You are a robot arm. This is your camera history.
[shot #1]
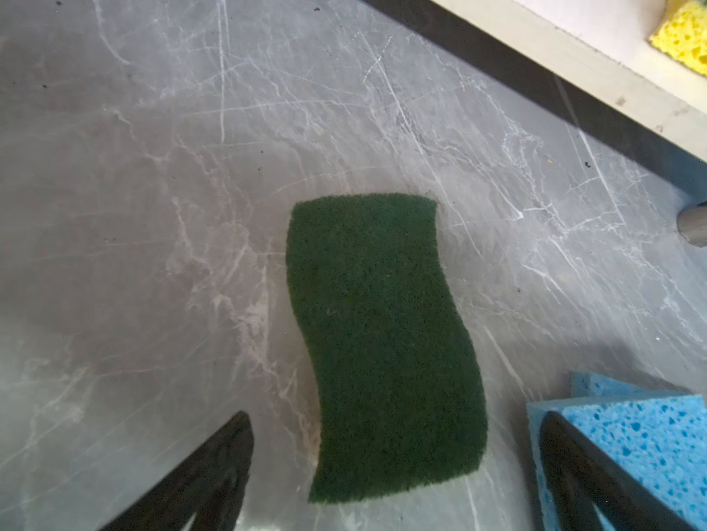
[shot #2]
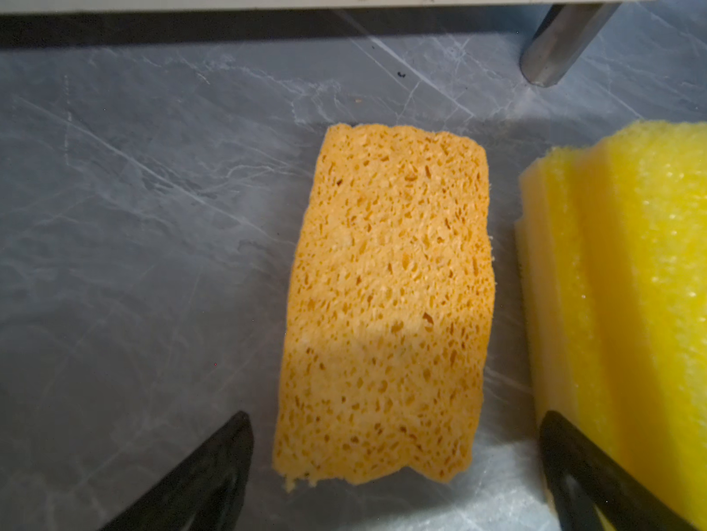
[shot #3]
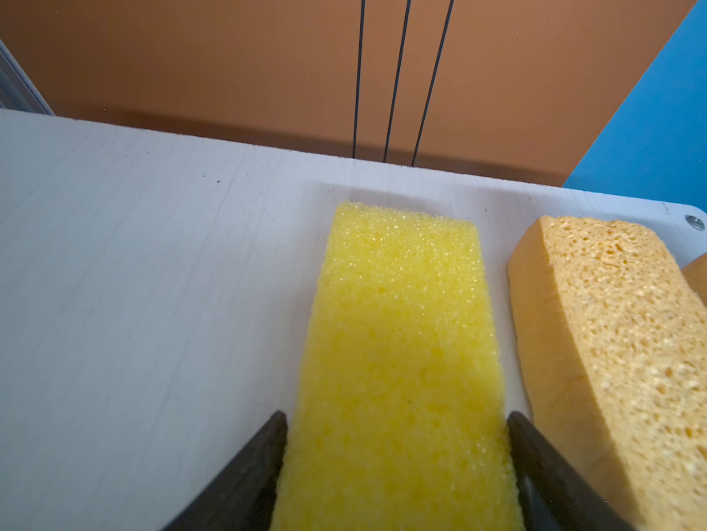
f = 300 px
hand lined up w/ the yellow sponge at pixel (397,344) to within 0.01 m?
no
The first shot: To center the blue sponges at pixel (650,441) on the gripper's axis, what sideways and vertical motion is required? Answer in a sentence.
0.104 m right and 0.028 m down should do it.
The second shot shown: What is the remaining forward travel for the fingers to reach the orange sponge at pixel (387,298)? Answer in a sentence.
It's 0.021 m.
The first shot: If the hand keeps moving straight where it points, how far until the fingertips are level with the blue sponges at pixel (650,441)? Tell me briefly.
The blue sponges at pixel (650,441): 0.014 m.
